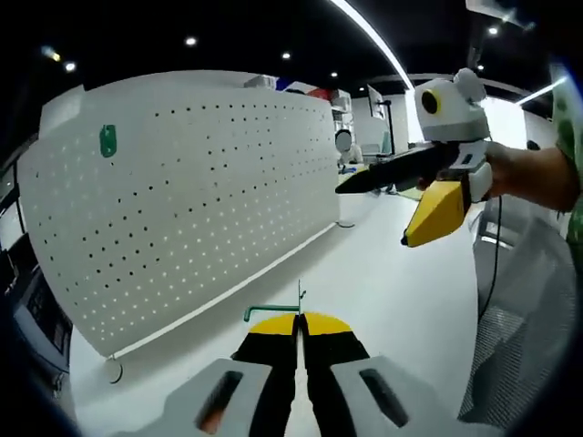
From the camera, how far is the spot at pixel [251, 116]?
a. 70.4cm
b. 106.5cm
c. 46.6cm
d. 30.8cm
d.

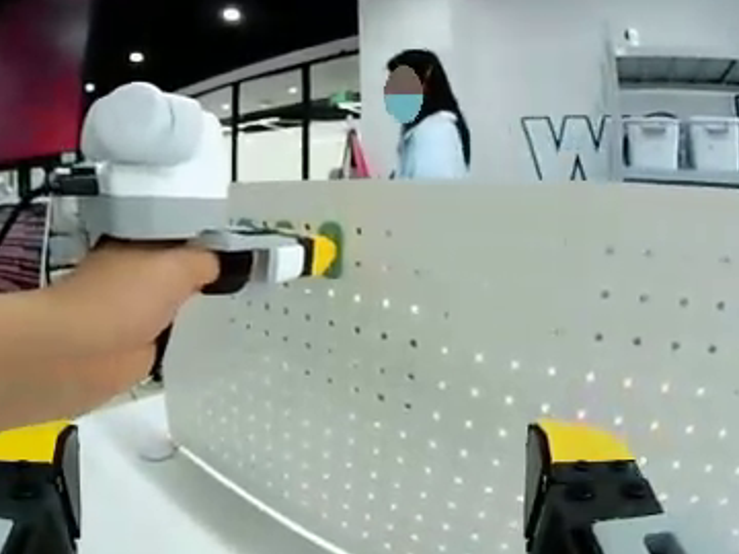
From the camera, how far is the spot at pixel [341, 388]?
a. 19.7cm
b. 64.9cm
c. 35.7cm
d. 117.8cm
c.

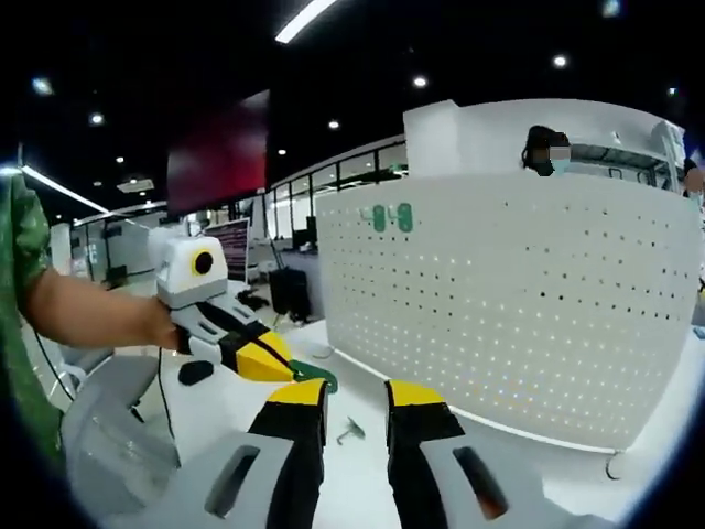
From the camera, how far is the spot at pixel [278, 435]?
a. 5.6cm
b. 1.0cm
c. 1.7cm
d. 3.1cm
a.

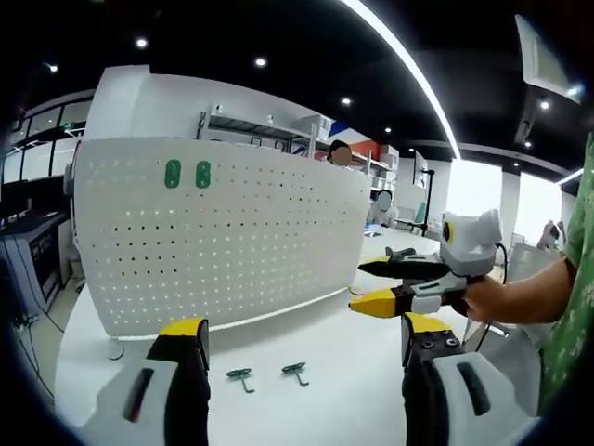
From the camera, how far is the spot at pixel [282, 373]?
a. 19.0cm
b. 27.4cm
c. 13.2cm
b.

